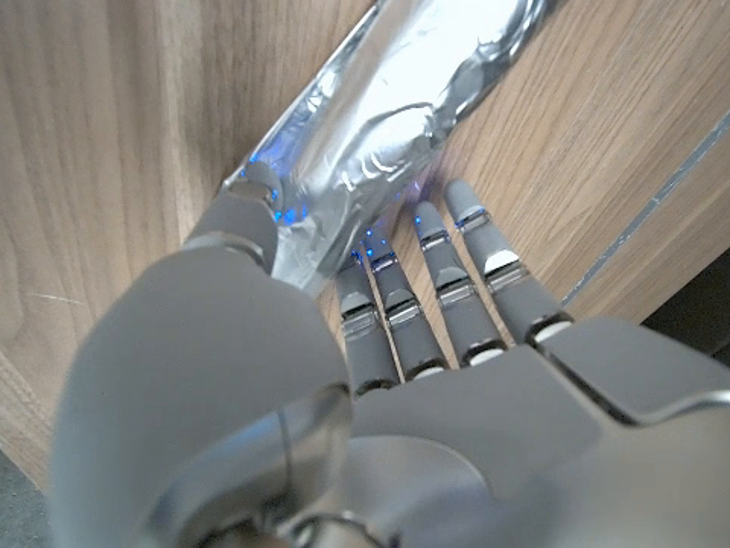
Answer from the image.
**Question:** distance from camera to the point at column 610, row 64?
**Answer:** I'd estimate 17.8 centimetres.

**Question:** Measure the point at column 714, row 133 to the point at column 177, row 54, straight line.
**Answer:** I get 35.6 centimetres.

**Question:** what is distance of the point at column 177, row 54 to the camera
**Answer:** I'd estimate 12.0 centimetres.

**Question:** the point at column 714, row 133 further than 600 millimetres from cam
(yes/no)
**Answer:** no

